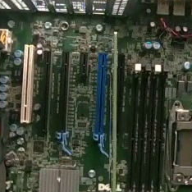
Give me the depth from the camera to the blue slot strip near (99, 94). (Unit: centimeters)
36.0 centimeters.

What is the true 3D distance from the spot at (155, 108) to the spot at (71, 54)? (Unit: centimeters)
11.4 centimeters.

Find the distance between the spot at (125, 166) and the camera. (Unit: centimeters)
36.9 centimeters.

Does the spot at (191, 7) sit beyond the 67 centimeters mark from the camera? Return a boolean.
False

